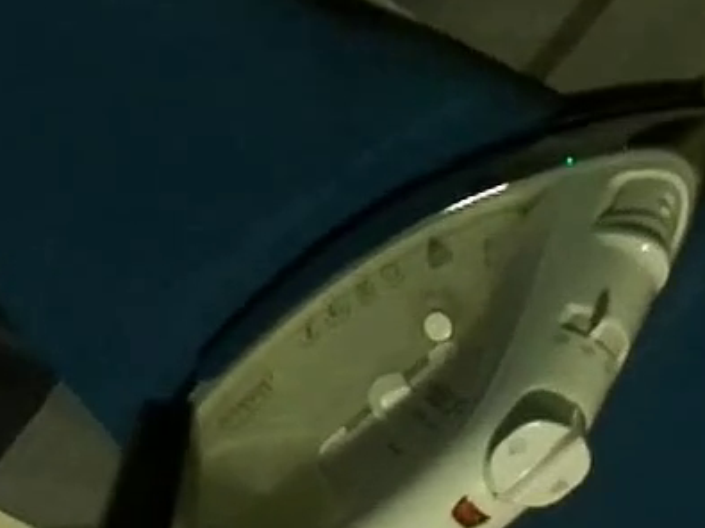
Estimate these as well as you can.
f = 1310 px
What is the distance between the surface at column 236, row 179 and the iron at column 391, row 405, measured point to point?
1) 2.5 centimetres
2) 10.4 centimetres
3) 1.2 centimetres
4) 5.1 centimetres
2) 10.4 centimetres
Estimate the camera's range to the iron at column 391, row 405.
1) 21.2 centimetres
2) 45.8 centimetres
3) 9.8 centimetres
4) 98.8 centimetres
2) 45.8 centimetres
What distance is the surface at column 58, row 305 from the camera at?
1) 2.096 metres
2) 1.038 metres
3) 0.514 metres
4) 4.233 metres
3) 0.514 metres
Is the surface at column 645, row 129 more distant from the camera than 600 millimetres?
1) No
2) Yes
1) No
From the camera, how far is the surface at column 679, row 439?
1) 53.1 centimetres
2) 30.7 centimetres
1) 53.1 centimetres
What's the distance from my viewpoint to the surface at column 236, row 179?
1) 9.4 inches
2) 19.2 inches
2) 19.2 inches
